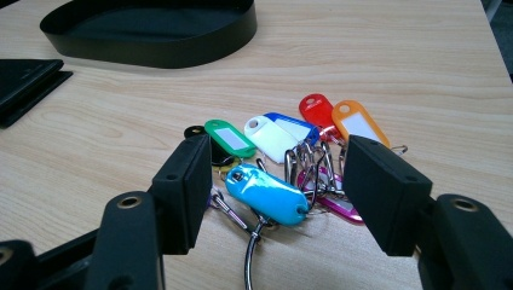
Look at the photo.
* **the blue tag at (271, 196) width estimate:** 2 cm
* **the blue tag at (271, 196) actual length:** 5 cm
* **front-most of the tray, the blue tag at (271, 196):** The blue tag
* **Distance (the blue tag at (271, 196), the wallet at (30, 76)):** 29 cm
